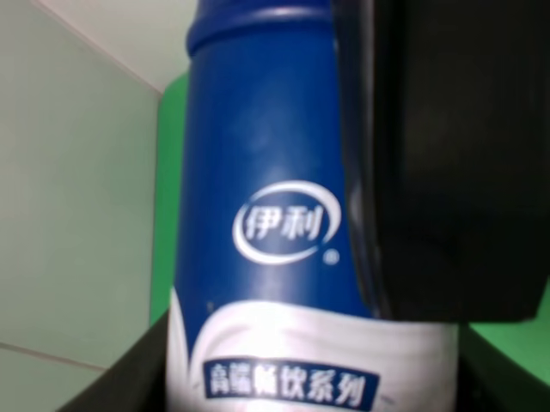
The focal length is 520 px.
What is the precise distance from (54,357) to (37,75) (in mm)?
278

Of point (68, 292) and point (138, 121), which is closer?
point (68, 292)

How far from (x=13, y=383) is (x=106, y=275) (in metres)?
0.13

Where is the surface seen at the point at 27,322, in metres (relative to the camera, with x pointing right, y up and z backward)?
(-0.208, -0.102, -0.449)

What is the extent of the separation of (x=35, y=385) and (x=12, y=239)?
0.12m

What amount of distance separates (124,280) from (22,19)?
0.28 m

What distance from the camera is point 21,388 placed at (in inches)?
16.83

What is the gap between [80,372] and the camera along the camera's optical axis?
1.550 ft

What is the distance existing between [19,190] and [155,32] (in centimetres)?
23.8

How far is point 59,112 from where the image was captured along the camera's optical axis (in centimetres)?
54.3

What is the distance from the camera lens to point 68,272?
49.4cm

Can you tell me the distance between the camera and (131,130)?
2.013 ft

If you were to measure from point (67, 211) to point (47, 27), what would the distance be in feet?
0.67

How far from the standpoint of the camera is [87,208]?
0.53 metres

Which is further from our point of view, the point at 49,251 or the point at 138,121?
the point at 138,121

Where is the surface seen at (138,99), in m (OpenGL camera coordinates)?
(-0.163, 0.126, -0.639)

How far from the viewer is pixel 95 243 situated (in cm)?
52.8

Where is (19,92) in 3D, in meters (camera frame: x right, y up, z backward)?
(-0.245, 0.107, -0.510)

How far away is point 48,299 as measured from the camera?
1.545 ft

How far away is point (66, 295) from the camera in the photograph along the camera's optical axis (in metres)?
0.49
